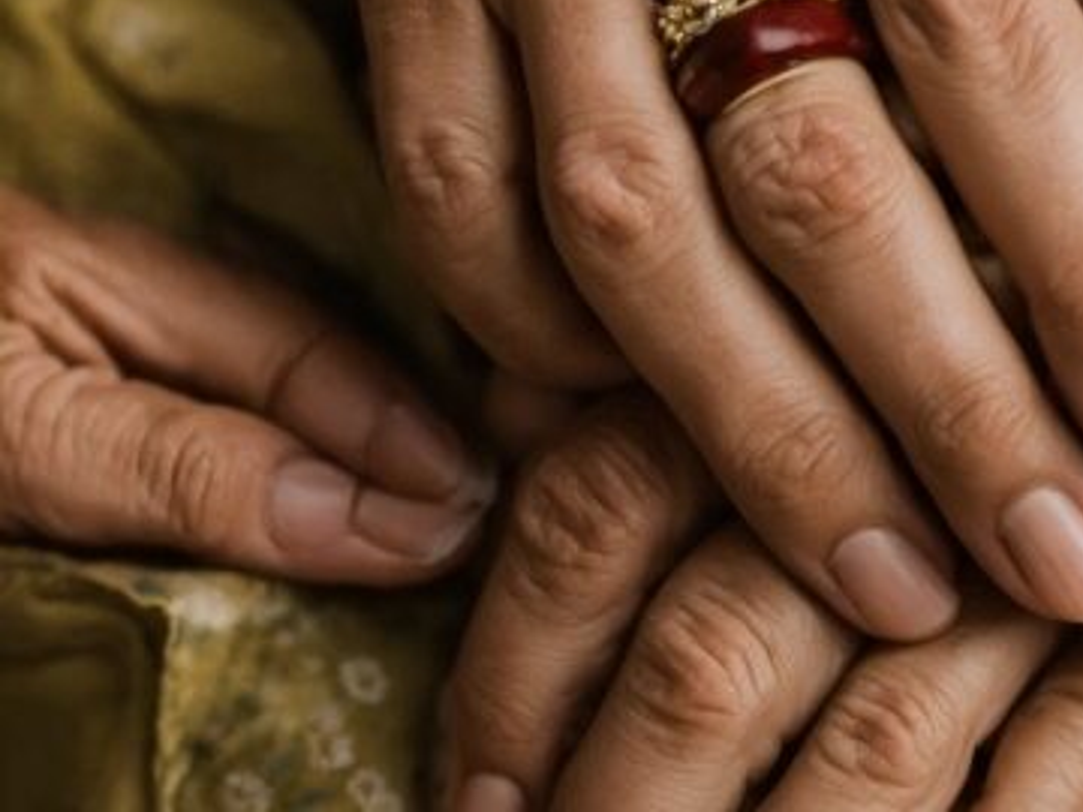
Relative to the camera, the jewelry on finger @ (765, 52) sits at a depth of 15.5 in.
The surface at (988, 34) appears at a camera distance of 15.4 in.
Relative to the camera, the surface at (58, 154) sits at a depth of 17.5 in.
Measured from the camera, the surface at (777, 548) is 15.7 in away.
